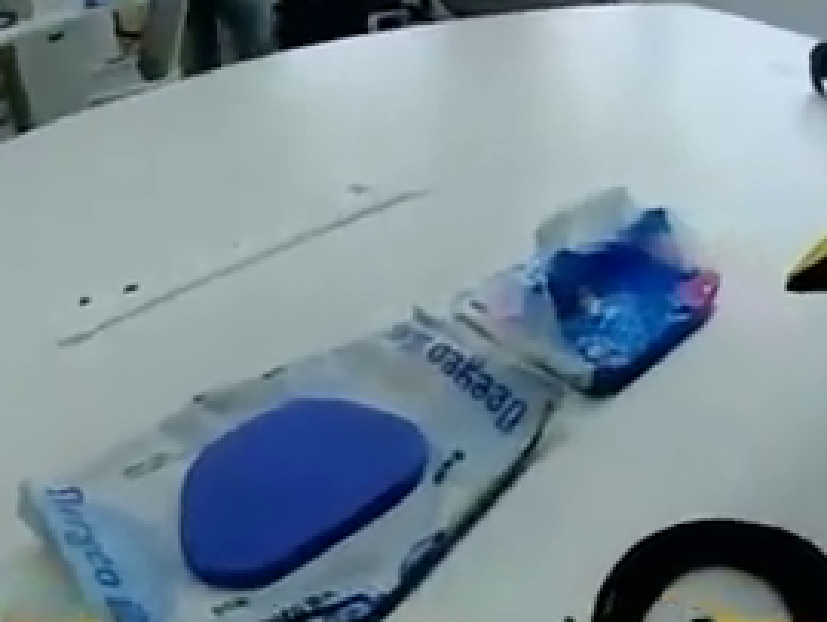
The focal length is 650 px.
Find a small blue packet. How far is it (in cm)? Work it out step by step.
Location: (607, 292)
Edge pixels: (537, 235), (651, 364)
Span in pixels = sqrt((651 - 537)**2 + (364 - 235)**2) = 172 px
Real span ~ 8.8 cm
Distance = focal length * real span / span in pixels = 650 * 8.8 / 172 = 33.3 cm
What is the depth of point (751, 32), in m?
1.212
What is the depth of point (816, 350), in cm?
31.7
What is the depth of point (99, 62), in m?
2.599
